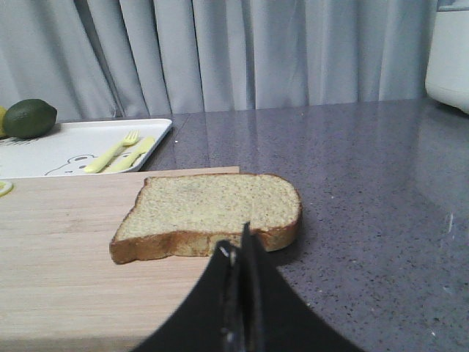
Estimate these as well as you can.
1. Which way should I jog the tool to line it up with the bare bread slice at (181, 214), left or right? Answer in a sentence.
The side of the gripper that the bare bread slice at (181, 214) is on is the left.
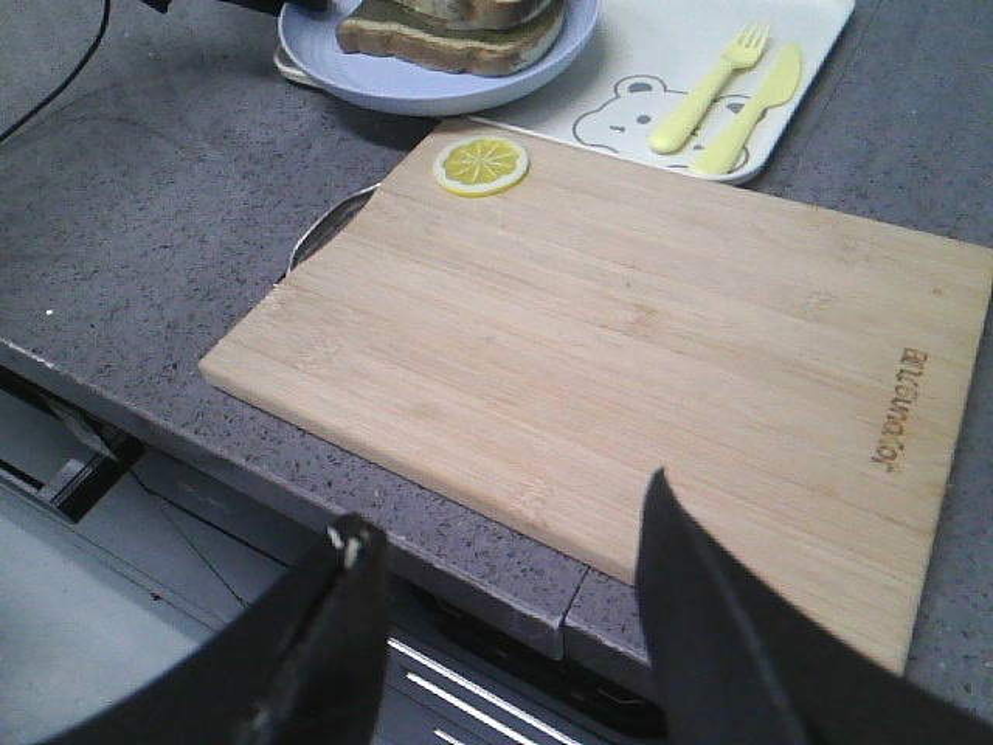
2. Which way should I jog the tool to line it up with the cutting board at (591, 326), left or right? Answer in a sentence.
The side of the gripper that the cutting board at (591, 326) is on is the right.
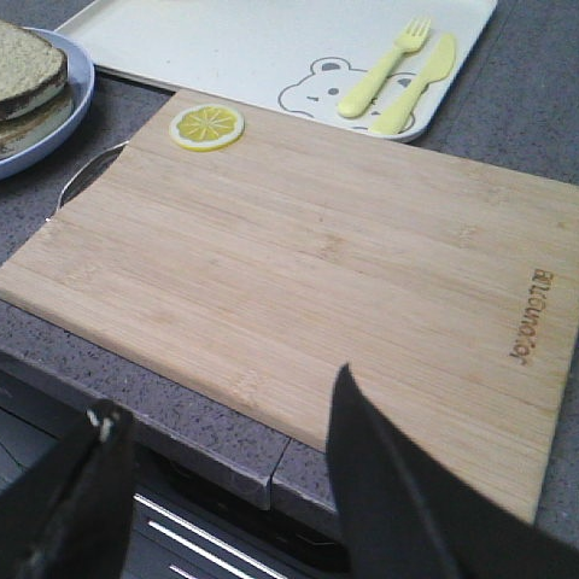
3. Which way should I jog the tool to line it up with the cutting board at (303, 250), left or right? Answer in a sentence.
The side of the gripper that the cutting board at (303, 250) is on is the right.
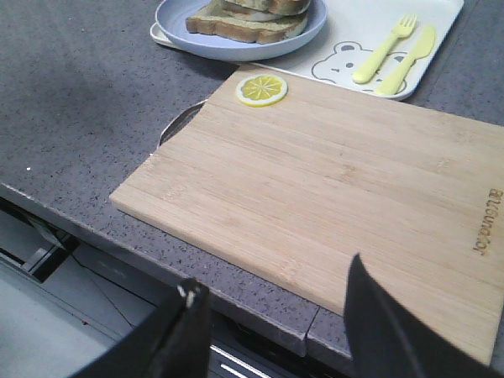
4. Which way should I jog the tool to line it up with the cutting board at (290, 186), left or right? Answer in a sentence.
The side of the gripper that the cutting board at (290, 186) is on is the right.
